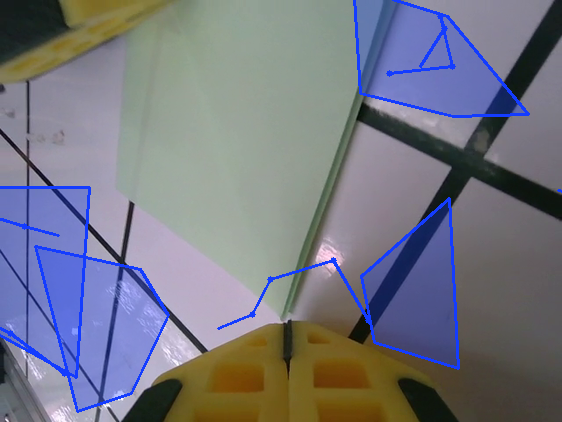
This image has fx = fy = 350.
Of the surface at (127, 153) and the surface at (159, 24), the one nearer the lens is the surface at (159, 24).
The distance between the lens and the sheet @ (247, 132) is 9.7 cm.
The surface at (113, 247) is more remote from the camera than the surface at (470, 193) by 8.9 cm.
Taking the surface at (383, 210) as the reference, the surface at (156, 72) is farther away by 3.7 cm.
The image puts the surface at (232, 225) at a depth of 10.8 cm.
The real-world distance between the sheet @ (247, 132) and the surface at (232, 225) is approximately 2.9 cm.
